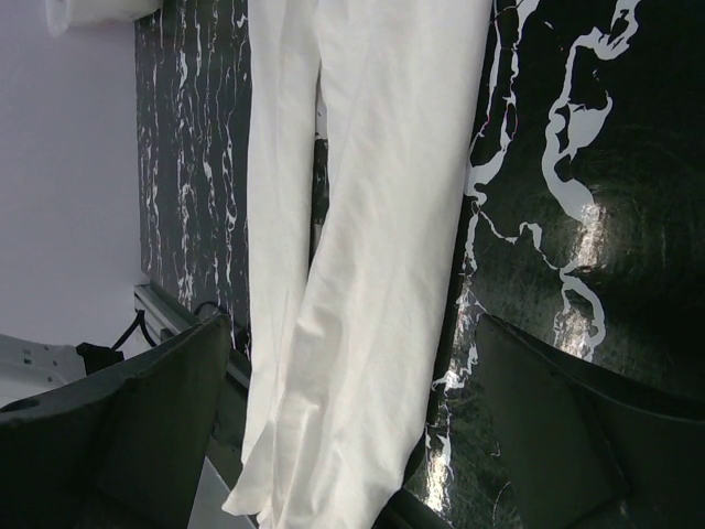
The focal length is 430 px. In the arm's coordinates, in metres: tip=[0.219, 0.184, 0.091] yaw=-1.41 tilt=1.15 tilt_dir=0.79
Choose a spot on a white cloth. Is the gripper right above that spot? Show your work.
White cloth: at (346, 331)
Going straight down, the gripper lands at: (488, 306)
Offset right in the image ≈ -0.102 m
Offset up in the image ≈ -0.025 m
Image right, in the arm's axes = (cos(yaw), sin(yaw)) = (cos(-1.41), sin(-1.41)) = (0.160, -0.987)
Image up, in the arm's axes = (-sin(yaw), cos(yaw)) = (0.987, 0.160)
Move = offset right × image right + offset up × image up = -0.102 × (0.160, -0.987) + (-0.025) × (0.987, 0.160) = (-0.041, 0.097) m
New position = tip + move = (0.219, 0.184) + (-0.041, 0.097) = (0.178, 0.281) m
Distance to move = √((-0.041)² + 0.097²) = 0.105 m
Lined up (within 0.02 m)? 0.105 ≥ 0.02, so no
